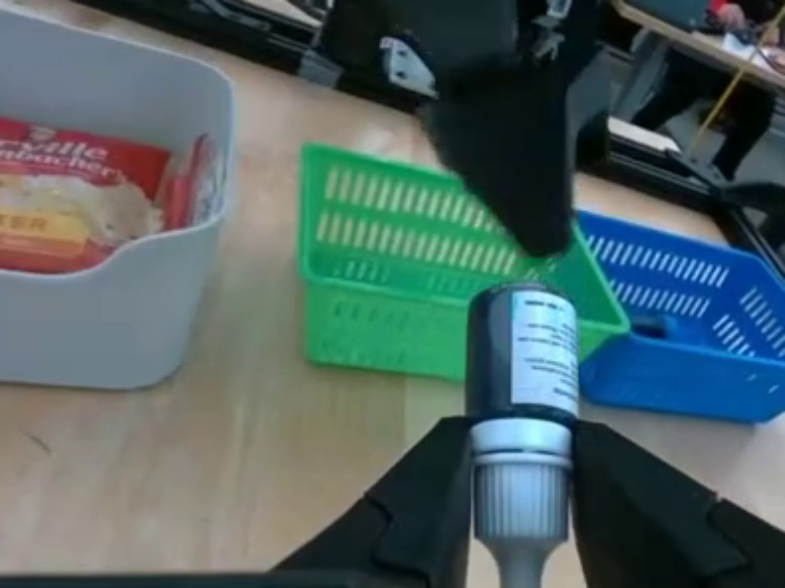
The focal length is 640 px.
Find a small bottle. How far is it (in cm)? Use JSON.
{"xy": [523, 330], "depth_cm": 10.3}
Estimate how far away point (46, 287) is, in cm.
19.8
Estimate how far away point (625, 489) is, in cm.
7.7
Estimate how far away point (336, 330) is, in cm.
27.2
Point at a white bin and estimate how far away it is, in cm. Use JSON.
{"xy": [86, 328], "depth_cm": 21.4}
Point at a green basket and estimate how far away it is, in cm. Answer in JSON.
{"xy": [404, 247], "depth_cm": 36.0}
